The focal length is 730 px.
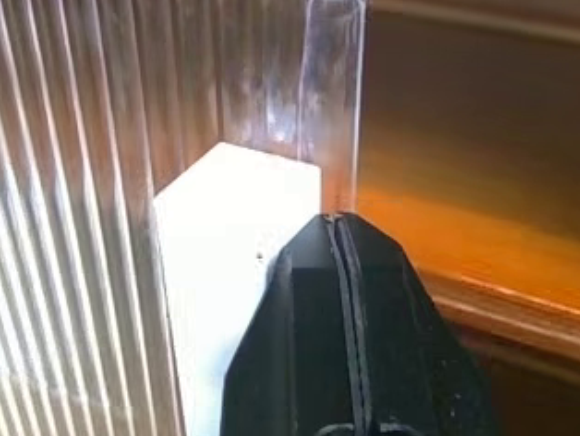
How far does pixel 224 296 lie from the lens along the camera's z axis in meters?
0.124

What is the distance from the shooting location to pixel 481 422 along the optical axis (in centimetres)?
7.1

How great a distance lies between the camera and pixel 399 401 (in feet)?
0.235

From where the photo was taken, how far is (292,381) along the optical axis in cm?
7.4

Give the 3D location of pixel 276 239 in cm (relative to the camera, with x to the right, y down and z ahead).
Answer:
(-0.2, 0.3, 11.7)

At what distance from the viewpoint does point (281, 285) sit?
92 mm

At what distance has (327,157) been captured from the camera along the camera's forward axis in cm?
11.5

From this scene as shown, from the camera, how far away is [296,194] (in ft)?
0.384

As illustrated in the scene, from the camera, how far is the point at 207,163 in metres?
0.122

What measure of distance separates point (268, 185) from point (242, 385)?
4.7 cm

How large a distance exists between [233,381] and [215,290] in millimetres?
46

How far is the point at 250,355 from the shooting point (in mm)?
81

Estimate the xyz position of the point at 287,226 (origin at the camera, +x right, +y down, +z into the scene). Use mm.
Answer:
(-1, 1, 117)

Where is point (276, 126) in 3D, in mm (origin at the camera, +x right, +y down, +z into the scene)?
(-2, -15, 116)
